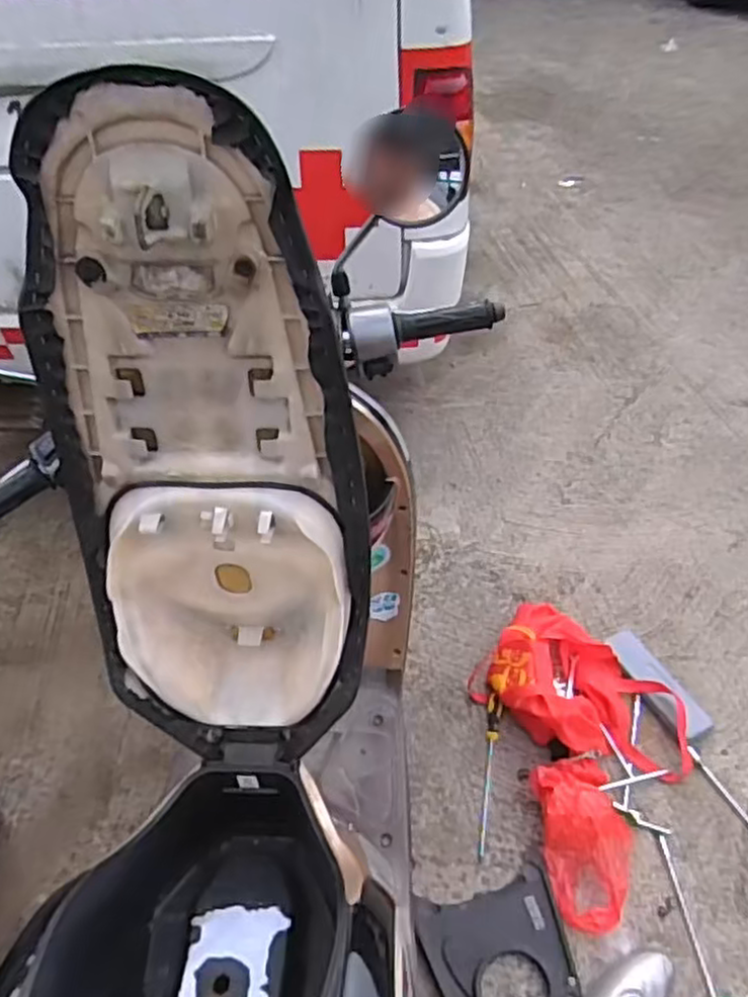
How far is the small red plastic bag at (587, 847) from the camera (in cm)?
132.6
